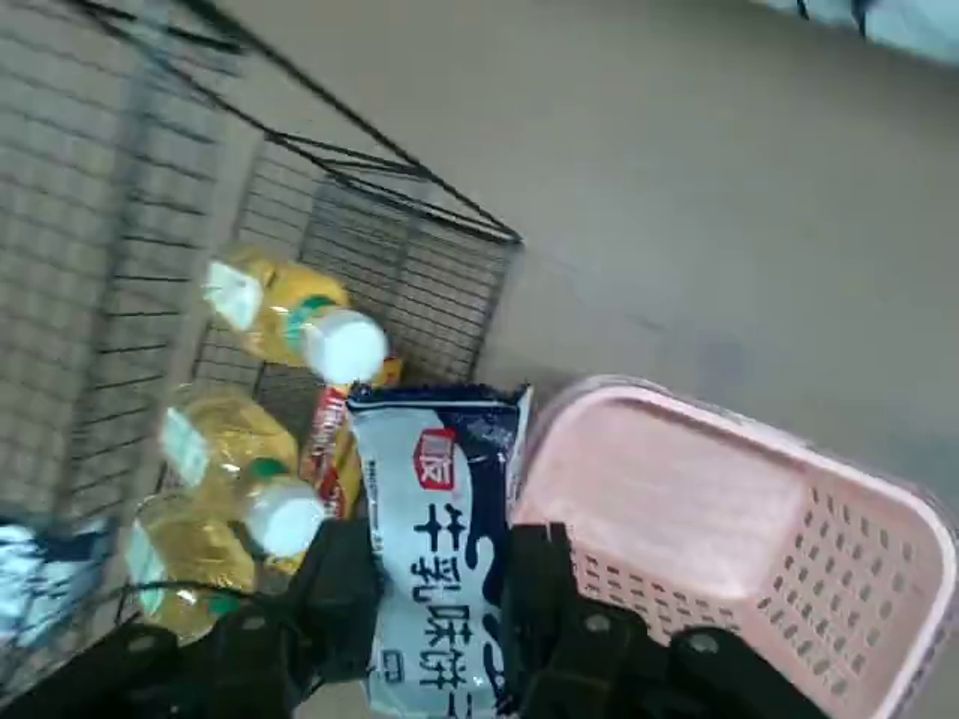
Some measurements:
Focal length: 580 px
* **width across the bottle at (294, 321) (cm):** 6.0
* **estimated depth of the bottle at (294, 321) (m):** 0.322
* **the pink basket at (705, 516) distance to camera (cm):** 55.0
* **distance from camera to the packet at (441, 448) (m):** 0.116
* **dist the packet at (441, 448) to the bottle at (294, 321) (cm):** 23.2
